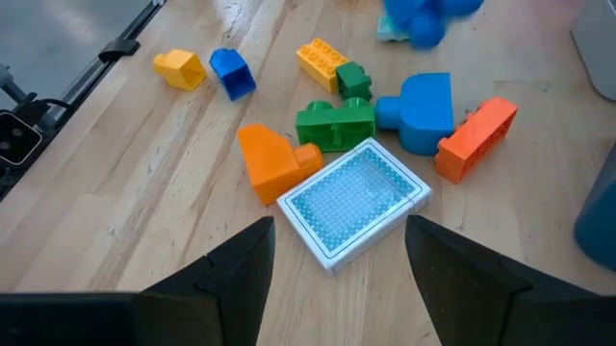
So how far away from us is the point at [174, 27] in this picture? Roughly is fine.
18 inches
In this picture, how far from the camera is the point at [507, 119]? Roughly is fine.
9 inches
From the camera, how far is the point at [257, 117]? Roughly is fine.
12 inches
